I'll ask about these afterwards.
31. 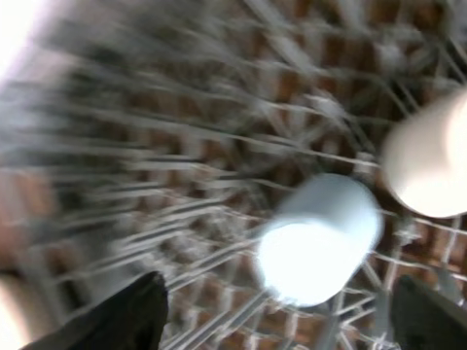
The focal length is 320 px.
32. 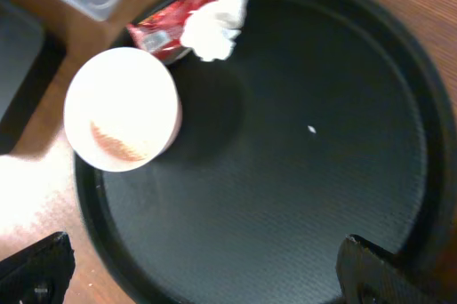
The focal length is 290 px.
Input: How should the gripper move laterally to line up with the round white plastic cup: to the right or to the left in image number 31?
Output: right
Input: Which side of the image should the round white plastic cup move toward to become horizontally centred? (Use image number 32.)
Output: right
